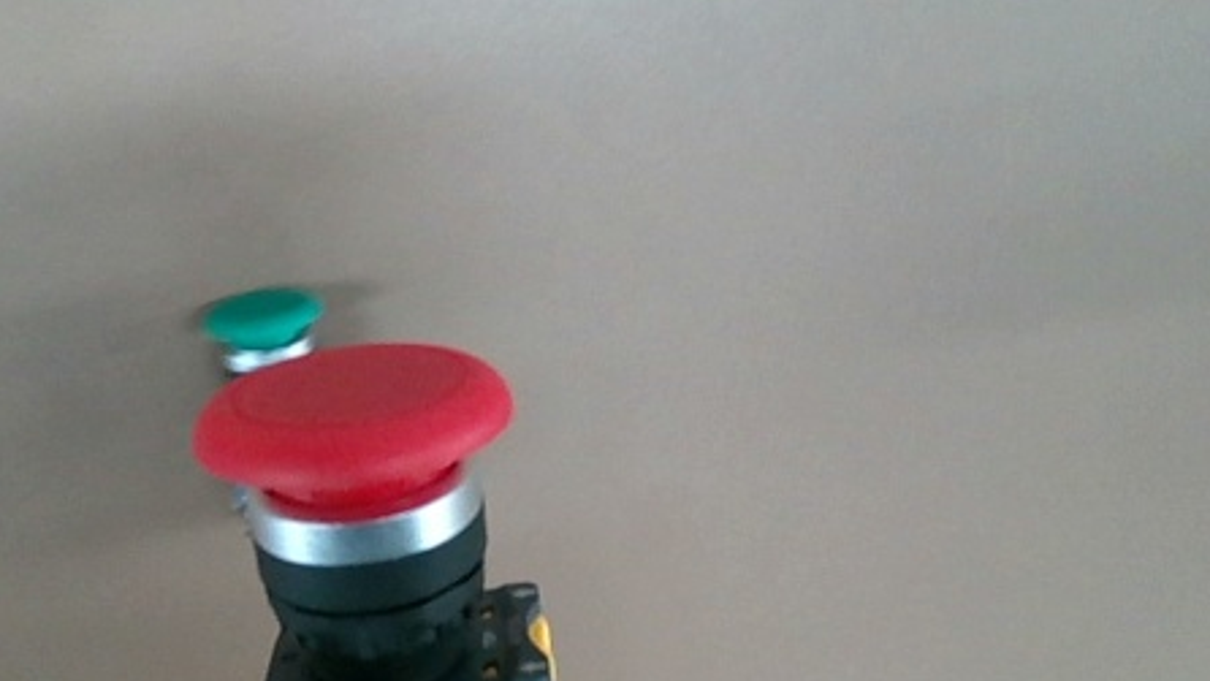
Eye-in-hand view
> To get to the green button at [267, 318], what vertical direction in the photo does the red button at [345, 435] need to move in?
up
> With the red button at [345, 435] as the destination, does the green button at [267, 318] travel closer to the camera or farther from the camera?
closer
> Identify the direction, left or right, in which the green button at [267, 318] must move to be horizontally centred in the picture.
right
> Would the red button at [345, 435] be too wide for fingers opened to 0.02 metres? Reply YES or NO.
YES
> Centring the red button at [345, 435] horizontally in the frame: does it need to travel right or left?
right
